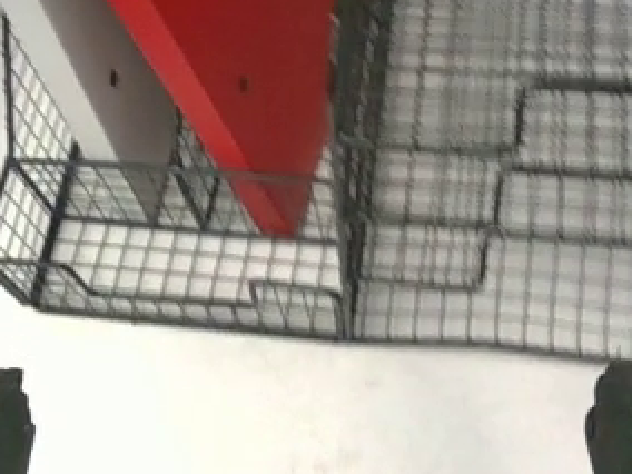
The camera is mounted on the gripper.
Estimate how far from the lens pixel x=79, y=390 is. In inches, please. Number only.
20.6
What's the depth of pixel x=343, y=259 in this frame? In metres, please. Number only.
0.507
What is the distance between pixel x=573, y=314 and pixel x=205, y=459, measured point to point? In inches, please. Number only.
8.3
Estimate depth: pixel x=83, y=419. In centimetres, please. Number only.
51.6
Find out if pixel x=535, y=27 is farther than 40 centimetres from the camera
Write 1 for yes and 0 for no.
1
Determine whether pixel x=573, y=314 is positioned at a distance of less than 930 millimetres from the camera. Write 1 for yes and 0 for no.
1
